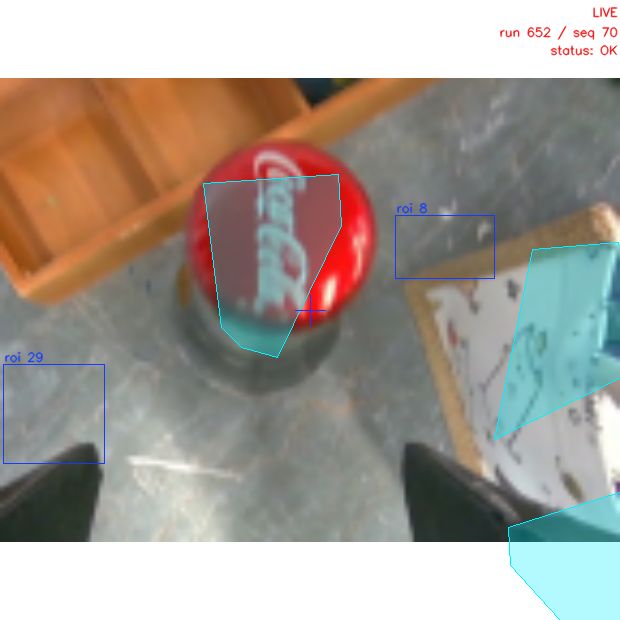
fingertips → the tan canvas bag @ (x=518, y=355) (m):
0.134
